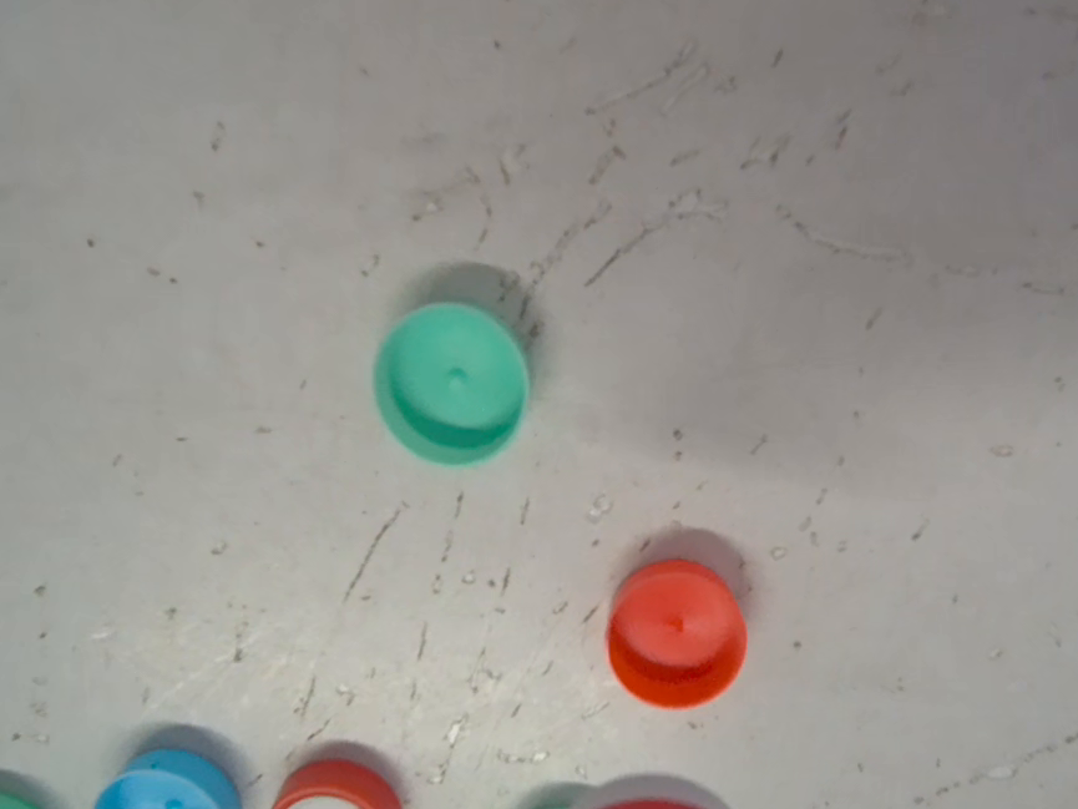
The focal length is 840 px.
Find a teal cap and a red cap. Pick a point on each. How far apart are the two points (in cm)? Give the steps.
Teal cap: at (454, 380), depth ≈ 14.8 cm
Red cap: at (678, 635), depth ≈ 16.4 cm
Difference in the image plane ≈ 6.0 cm
Depth difference = 16.4 - 14.8 = 1.6 cm
Total distance = √(difference in the image plane² + depth difference²) = √(6.0² + 1.6²) = 6.2 cm
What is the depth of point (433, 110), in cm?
13.7
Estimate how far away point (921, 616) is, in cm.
16.5
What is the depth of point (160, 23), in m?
0.133
